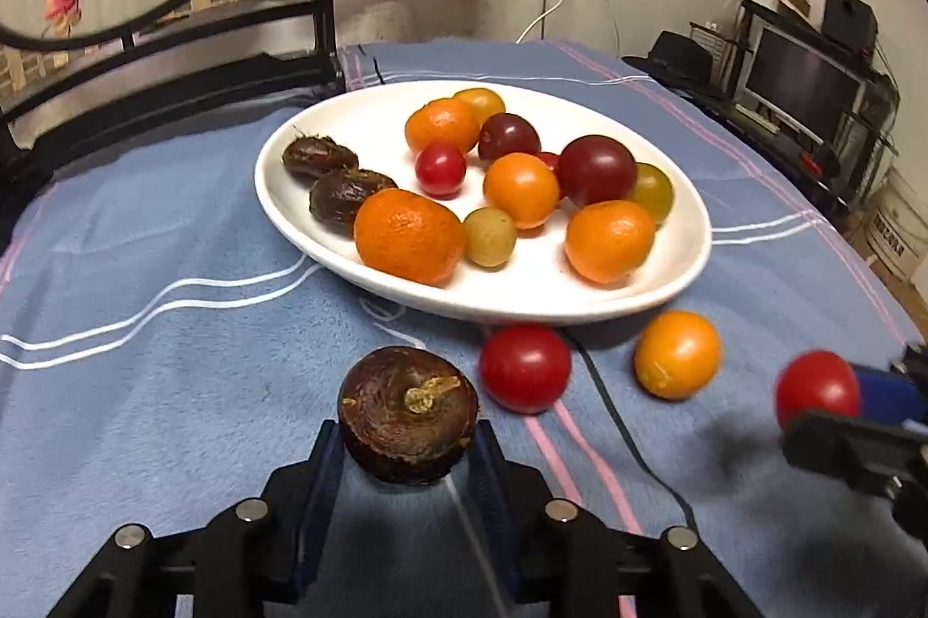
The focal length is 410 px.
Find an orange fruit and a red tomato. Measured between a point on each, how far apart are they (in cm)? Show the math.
Orange fruit: pixel (412, 238), depth ≈ 14.8 cm
Red tomato: pixel (524, 365), depth ≈ 13.2 cm
Offset across the image ≈ 5.8 cm
Depth offset = 14.8 - 13.2 = 1.6 cm
Total distance = √(offset across the image² + depth offset²) = √(5.8² + 1.6²) = 6.0 cm
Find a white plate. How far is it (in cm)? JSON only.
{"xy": [536, 287], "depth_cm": 17.8}
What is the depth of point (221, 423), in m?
0.139
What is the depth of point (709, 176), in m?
0.274
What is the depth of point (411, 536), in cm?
11.6
